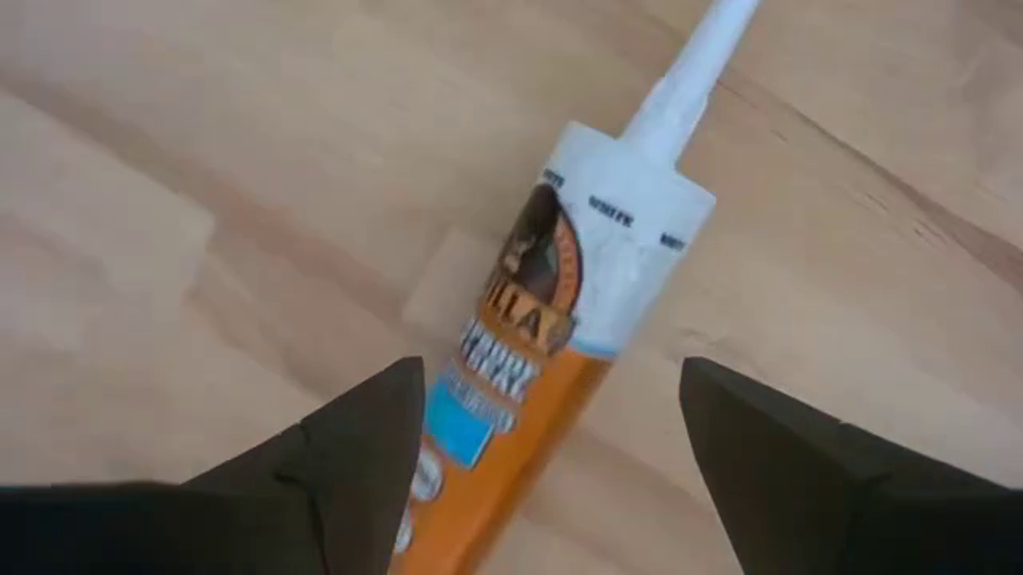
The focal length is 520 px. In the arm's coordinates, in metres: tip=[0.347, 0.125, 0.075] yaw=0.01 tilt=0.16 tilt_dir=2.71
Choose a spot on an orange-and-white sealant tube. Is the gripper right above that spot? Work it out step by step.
Orange-and-white sealant tube: pixel (613, 216)
Where the gripper would land: (562, 333)
Error right in the image ~ 0.011 m
Error up in the image ~ 0.030 m
Image right, in the arm's axes = (cos(yaw), sin(yaw)) = (cos(0.01), sin(0.01)) = (1.000, 0.010)
Image up, in the arm's axes = (-sin(yaw), cos(yaw)) = (-0.010, 1.000)
Move = error right * image right + error up * image up = 0.011 * (1.000, 0.010) + 0.030 * (-0.010, 1.000) = (0.011, 0.030) m
New position = tip + move = (0.347, 0.125) + (0.011, 0.030) = (0.358, 0.155) m
Distance to move = sqrt(0.011**2 + 0.030**2) = 0.032 m
Lined up (within 0.02 m)? 0.032 >= 0.02, so no
